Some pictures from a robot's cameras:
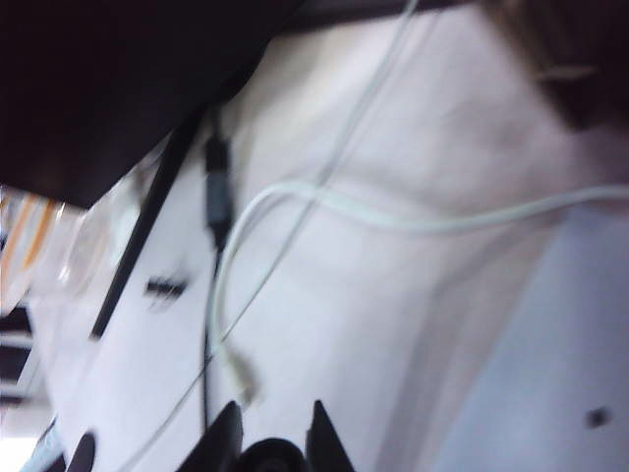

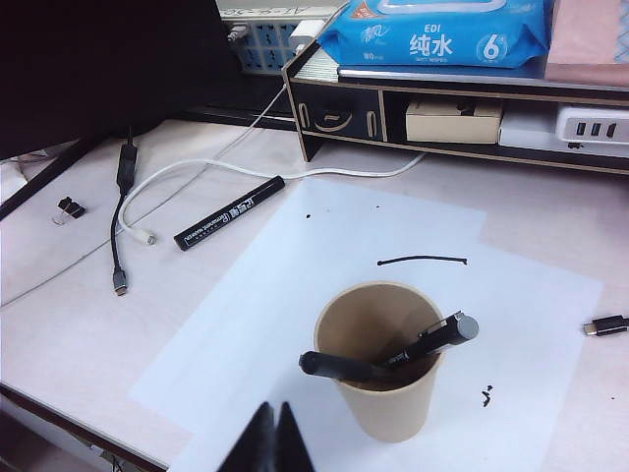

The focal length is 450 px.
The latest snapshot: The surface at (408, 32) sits 40 cm from the camera.
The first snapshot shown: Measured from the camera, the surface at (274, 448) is 9 cm away.
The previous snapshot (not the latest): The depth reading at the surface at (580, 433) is 14 cm.
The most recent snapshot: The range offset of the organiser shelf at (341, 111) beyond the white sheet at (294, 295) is 7 cm.
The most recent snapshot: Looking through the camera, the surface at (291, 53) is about 70 cm away.
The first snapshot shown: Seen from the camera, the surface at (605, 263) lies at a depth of 15 cm.
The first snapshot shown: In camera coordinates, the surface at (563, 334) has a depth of 15 cm.
